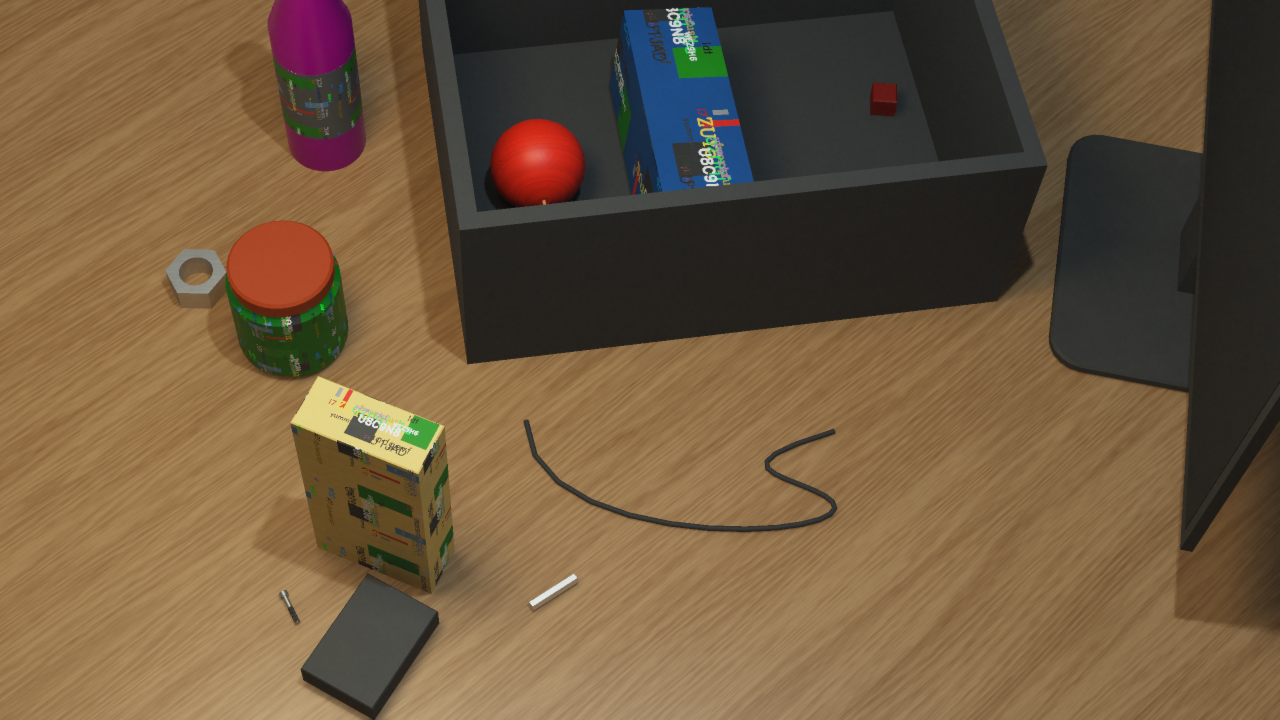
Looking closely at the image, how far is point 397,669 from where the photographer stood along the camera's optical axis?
127.4 cm

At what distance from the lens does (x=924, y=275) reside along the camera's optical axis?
1.421 meters

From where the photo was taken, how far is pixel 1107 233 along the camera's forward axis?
149.5 centimetres

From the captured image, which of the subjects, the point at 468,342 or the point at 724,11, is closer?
the point at 468,342

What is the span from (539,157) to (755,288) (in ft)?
0.615

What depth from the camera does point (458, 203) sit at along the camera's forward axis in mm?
1286

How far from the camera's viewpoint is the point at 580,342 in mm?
1421

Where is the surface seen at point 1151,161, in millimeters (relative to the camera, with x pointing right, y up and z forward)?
(401, 156, 1533)

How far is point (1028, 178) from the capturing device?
1.335m

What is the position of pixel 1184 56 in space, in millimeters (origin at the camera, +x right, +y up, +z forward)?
(447, 249, 1604)

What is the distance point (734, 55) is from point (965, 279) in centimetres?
28.6

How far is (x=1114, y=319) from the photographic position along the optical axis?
1455 mm

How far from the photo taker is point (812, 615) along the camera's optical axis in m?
1.330

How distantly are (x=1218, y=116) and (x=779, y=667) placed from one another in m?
0.503

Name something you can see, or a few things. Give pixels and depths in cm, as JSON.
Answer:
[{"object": "box", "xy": [375, 483], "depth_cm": 121.3}]

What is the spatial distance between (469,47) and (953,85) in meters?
0.385

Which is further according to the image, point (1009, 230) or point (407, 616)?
point (1009, 230)

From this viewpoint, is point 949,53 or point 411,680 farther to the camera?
point 949,53
